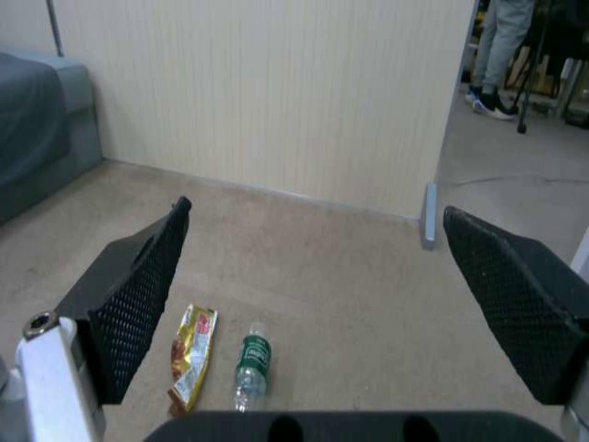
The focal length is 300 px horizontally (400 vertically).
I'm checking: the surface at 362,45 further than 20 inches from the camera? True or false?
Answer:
true
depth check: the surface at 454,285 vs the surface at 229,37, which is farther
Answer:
surface at 229,37
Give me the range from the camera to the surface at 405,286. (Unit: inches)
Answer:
31.7
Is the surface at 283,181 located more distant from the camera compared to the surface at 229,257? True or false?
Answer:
true
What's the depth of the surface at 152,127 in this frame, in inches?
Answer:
44.1
